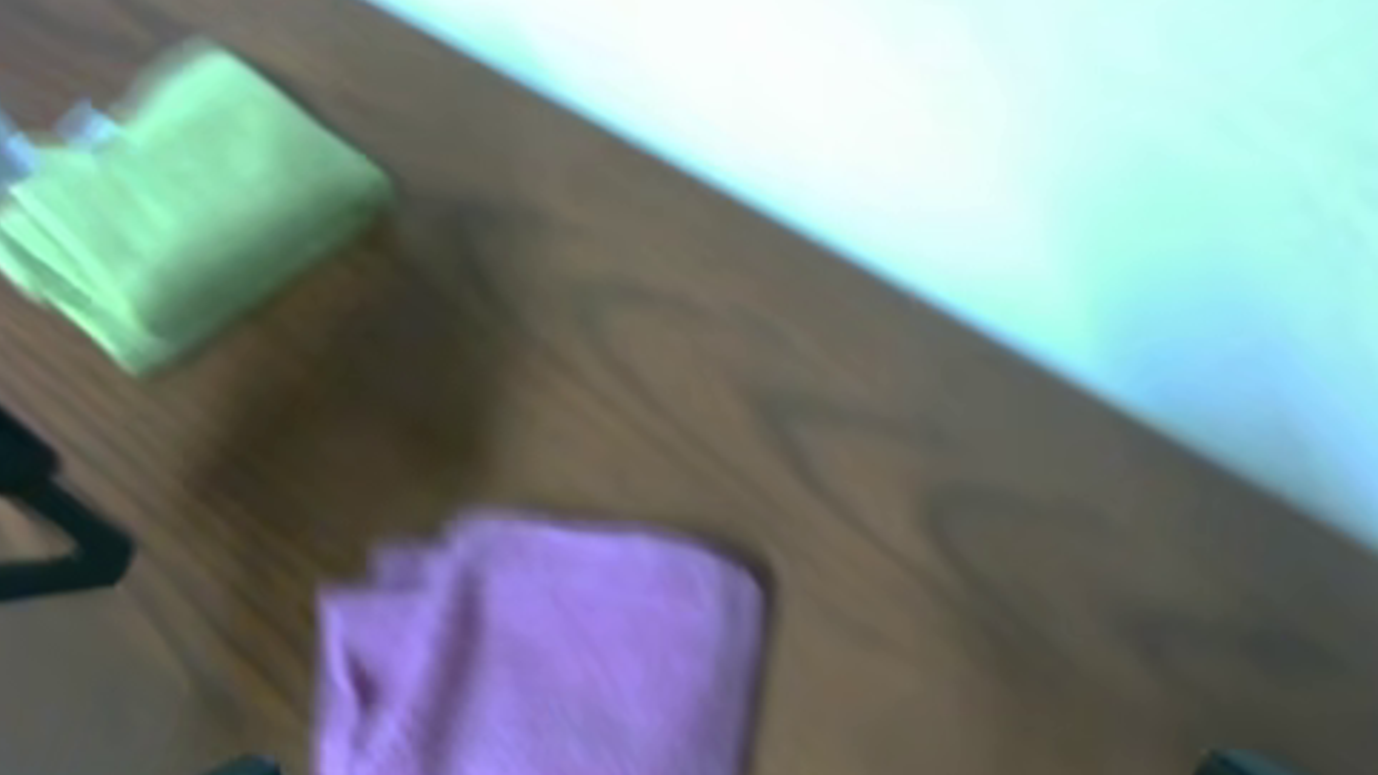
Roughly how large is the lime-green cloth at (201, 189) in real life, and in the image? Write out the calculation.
True span: about 15.2 cm
Endpoints: (43, 302), (306, 114)
Span in the image = sqrt((306 - 43)^2 + (302 - 114)^2) = 323 px
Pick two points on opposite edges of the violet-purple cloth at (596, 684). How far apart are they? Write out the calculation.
True span: about 16.2 cm
Endpoints: (324, 657), (750, 700)
Span in the image = sqrt((750 - 324)^2 + (700 - 657)^2) = 428 px
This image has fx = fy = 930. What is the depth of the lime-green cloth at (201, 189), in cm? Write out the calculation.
Depth = focal length * true span / span in the image = 930 * 15.2 / 323 = 43.8 cm
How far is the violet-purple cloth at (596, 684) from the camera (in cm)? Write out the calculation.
Depth = focal length * true span / span in the image = 930 * 16.2 / 428 = 35.2 cm
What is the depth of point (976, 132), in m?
0.42
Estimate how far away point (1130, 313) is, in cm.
44.4
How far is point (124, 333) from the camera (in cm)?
41.1
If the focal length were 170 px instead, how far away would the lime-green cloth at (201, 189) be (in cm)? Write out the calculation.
Depth = focal length * true span / span in the image = 170 * 15.2 / 323 = 8.0 cm
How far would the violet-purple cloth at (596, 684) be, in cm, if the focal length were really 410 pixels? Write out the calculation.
Depth = focal length * true span / span in the image = 410 * 16.2 / 428 = 15.5 cm
